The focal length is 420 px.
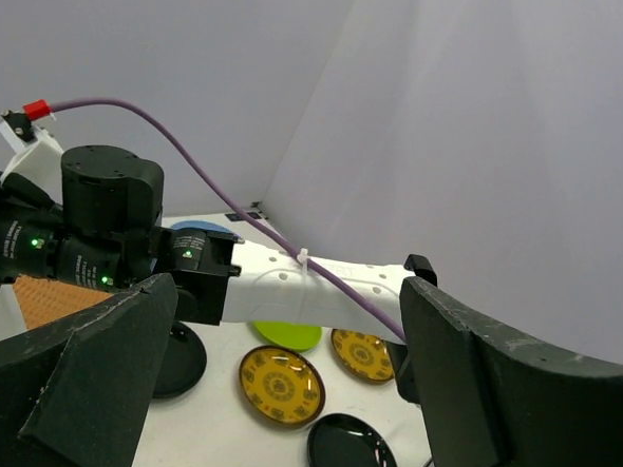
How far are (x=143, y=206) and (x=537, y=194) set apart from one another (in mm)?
699

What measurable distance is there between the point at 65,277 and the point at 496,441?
0.342 metres

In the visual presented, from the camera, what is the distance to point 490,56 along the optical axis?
2.564 ft

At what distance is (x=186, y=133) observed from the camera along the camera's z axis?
869 millimetres

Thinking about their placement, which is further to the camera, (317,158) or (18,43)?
(317,158)

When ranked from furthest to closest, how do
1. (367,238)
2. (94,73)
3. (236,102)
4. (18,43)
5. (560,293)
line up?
1. (367,238)
2. (236,102)
3. (560,293)
4. (94,73)
5. (18,43)

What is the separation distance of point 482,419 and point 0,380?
0.087m

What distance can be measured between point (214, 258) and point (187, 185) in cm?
65.3

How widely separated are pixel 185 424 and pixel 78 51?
583mm

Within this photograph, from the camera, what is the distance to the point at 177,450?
1.698 feet

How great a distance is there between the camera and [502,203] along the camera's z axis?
79.6 cm

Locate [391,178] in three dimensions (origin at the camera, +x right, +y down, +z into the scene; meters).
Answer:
(0.178, -0.123, 0.936)

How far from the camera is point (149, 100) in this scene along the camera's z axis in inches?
30.19

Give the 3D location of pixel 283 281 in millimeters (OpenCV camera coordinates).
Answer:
(-24, 42, 355)

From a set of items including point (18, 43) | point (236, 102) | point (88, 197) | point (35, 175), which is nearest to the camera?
point (88, 197)

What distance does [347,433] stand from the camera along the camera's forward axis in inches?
25.60

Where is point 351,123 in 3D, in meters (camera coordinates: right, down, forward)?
(0.093, -0.260, 0.987)

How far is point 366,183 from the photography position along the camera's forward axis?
0.976 meters

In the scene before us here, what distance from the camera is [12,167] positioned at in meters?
0.332

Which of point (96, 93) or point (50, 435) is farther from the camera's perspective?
point (96, 93)

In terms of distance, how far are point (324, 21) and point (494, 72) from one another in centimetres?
38.4

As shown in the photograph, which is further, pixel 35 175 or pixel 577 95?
pixel 577 95

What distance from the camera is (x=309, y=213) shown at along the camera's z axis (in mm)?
1092
